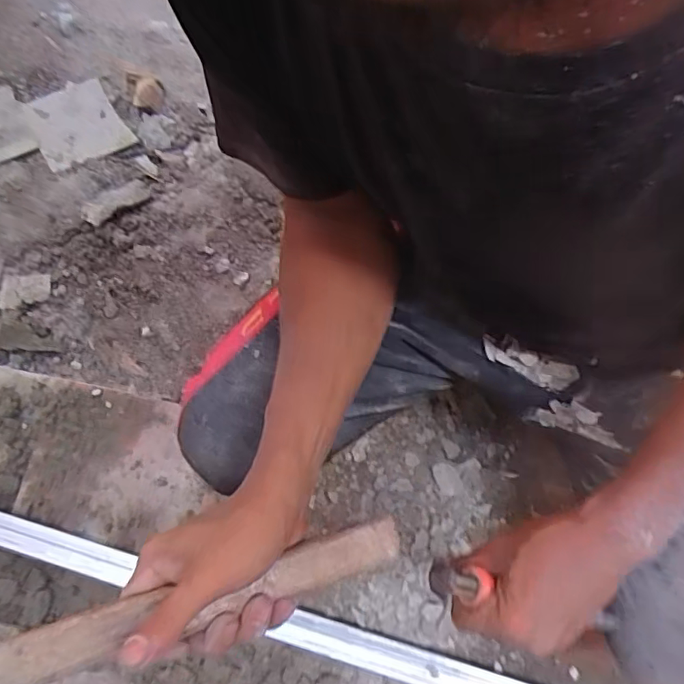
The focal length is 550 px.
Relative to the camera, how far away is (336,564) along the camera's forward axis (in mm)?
375

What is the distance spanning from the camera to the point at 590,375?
533mm

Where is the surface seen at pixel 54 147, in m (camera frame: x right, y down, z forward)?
(-0.482, -0.325, 0.916)

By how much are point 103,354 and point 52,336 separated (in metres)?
0.08

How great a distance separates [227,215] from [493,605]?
0.70 metres

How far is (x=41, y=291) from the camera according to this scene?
836mm

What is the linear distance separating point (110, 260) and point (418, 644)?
0.69 m

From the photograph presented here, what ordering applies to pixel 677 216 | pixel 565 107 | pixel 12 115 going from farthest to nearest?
pixel 12 115
pixel 677 216
pixel 565 107

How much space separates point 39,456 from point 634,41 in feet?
2.60

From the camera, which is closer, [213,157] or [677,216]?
[677,216]

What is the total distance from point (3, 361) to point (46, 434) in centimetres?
14.7

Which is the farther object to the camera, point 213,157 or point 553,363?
point 213,157

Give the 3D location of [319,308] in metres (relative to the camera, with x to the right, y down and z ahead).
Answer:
(-0.016, -0.025, 0.404)

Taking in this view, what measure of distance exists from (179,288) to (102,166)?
271mm

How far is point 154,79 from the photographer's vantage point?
0.97 metres

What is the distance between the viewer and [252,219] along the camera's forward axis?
2.915ft

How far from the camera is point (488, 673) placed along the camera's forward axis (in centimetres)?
62.5

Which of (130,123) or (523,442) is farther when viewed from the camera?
(130,123)

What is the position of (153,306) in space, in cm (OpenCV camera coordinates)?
(-29.1, -5.5, 84.5)

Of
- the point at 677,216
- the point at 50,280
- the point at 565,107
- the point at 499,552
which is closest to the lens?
the point at 565,107

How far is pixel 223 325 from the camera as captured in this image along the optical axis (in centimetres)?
83.2

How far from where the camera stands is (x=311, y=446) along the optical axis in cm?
37.8

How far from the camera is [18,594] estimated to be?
0.67m
